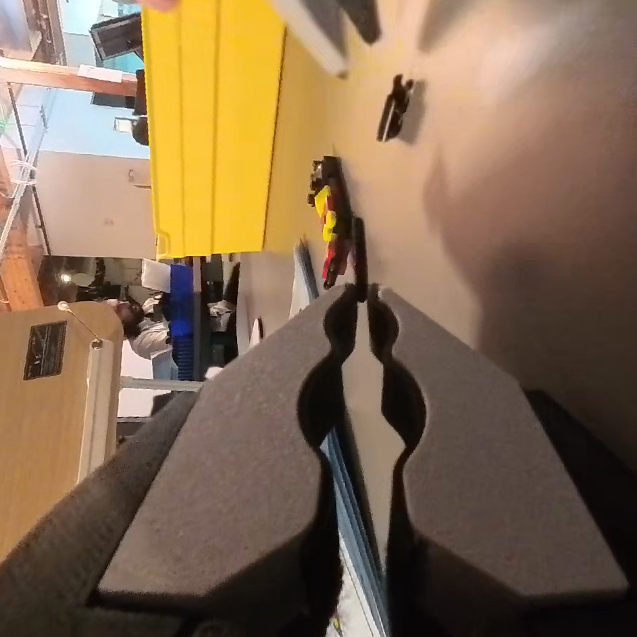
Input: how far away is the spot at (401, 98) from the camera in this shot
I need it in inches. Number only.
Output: 7.2
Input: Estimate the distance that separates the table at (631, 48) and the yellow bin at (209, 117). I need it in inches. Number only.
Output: 16.8
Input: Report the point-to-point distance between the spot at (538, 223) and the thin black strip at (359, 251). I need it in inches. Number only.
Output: 4.6
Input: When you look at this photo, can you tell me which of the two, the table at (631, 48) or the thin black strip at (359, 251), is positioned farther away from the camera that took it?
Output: thin black strip
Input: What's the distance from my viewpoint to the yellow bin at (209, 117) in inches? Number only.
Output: 18.6
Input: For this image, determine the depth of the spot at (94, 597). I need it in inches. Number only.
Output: 2.6
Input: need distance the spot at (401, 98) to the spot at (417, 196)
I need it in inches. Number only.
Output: 1.4
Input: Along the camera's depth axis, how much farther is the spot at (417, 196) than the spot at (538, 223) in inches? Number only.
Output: 2.5
